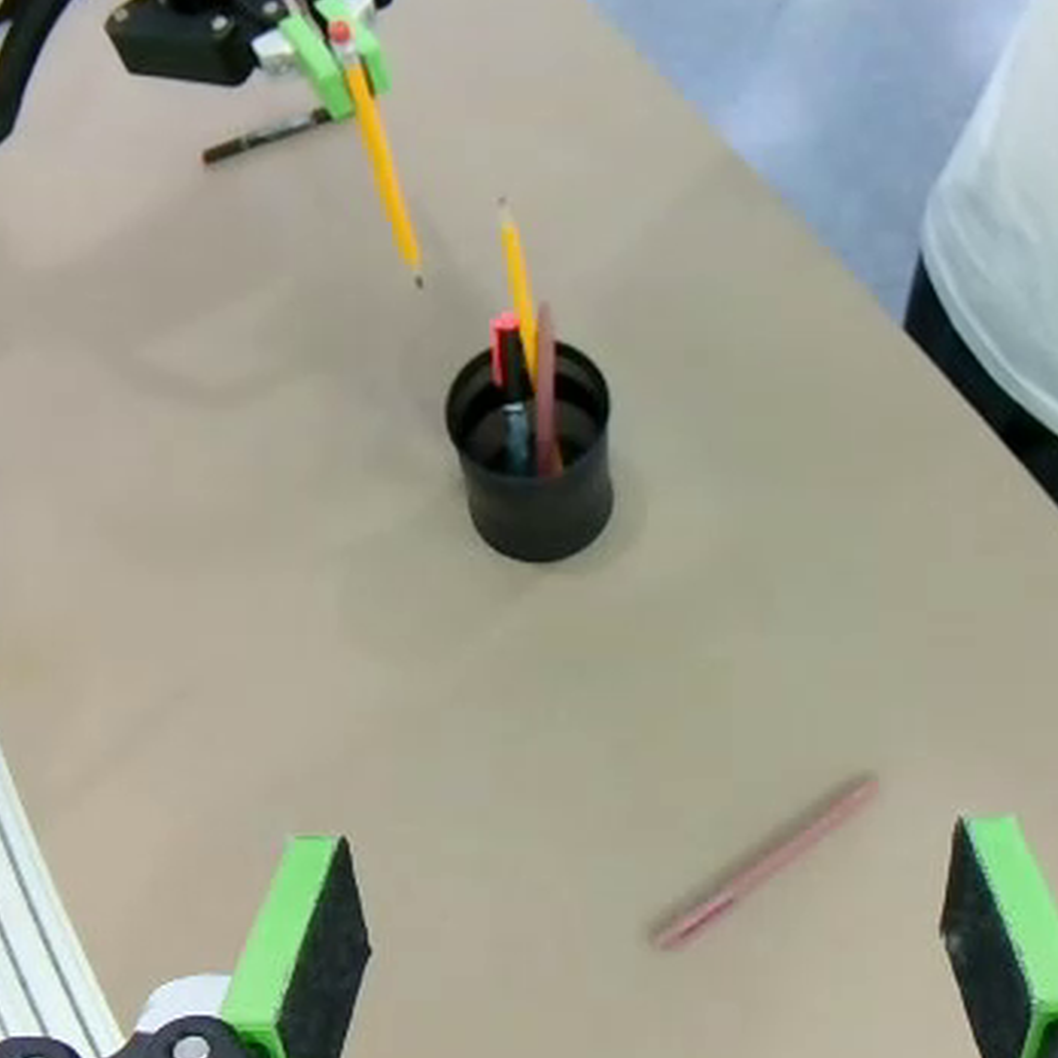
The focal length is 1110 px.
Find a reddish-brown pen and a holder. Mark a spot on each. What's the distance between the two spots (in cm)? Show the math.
Reddish-brown pen: at (764, 858), depth ~ 53.4 cm
Holder: at (536, 466), depth ~ 58.7 cm
Gap in the image plane ~ 23.0 cm
Depth gap = 58.7 - 53.4 = 5.3 cm
Total distance = sqrt(gap in the image plane**2 + depth gap**2) = sqrt(23.0**2 + 5.3**2) = 23.6 cm
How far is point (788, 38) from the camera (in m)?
2.14
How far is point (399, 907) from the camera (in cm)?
52.8
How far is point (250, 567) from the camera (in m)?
0.61
